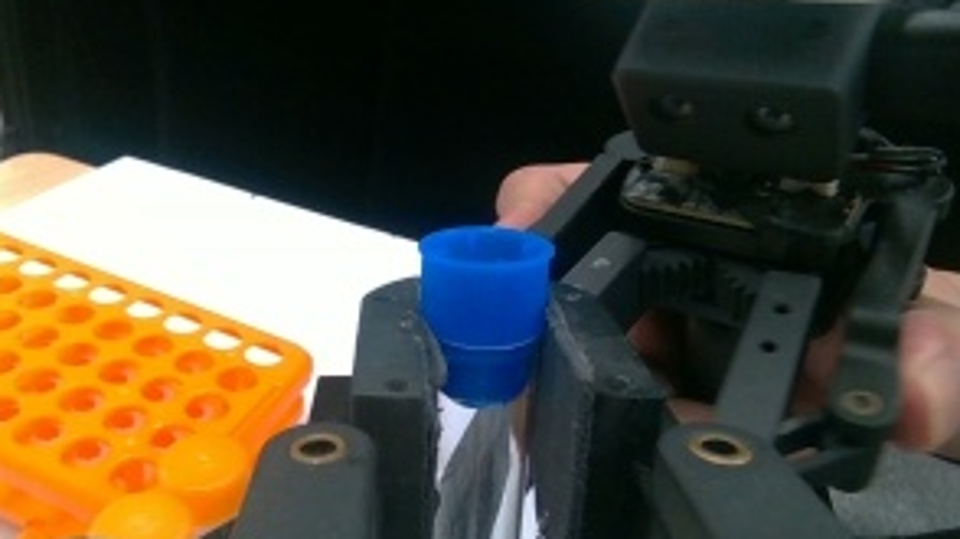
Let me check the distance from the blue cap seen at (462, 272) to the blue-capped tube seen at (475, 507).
Somewhere around 0.033 m.
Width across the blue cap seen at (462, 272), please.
About 0.017 m, judging by the image.
